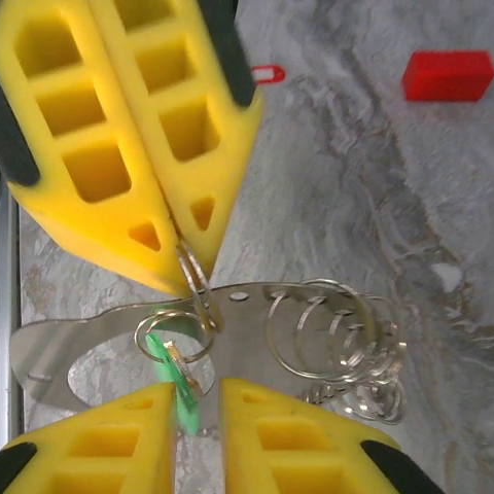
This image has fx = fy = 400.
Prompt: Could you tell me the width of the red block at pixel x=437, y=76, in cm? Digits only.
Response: 3.9

